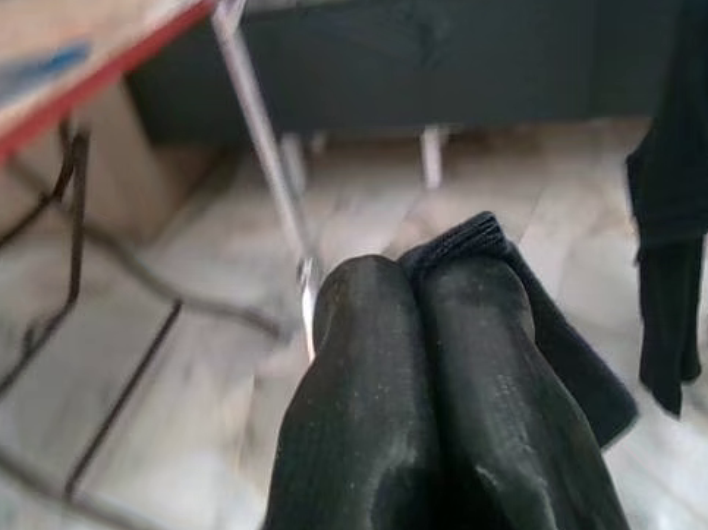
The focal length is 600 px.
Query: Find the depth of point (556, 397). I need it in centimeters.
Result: 6.5 centimeters.
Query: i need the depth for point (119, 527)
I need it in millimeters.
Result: 862 millimeters.
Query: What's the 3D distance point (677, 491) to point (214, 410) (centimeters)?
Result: 78.6 centimeters.
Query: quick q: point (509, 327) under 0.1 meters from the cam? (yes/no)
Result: Yes.
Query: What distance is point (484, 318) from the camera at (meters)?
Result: 0.077 meters.
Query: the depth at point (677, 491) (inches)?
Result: 34.2 inches.
